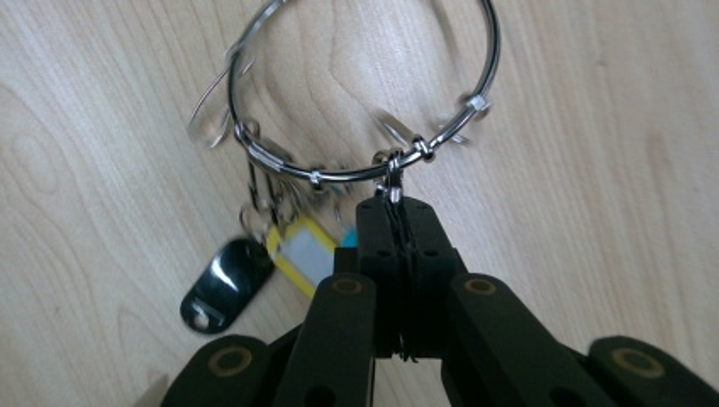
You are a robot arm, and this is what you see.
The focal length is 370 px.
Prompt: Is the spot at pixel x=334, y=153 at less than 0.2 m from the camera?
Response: yep

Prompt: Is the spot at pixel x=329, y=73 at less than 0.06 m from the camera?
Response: nope

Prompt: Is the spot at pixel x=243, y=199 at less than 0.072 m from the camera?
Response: nope

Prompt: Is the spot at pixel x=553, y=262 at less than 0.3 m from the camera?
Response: yep

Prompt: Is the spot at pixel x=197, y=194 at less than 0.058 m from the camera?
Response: nope

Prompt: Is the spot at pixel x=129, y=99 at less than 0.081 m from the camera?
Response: nope

